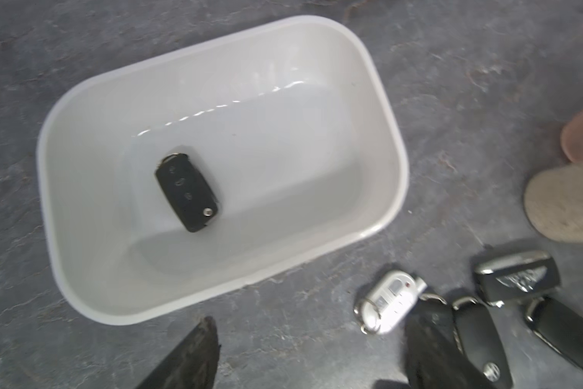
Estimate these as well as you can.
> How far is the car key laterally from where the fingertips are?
Left: 4.2 inches
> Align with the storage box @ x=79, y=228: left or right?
Left
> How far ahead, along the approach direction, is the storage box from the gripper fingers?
3.6 inches
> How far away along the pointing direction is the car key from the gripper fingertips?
5.2 inches
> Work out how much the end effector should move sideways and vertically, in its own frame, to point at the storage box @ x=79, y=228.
Left: 6.7 inches; down: 1.0 inches
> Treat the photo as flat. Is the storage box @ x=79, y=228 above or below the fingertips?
Above
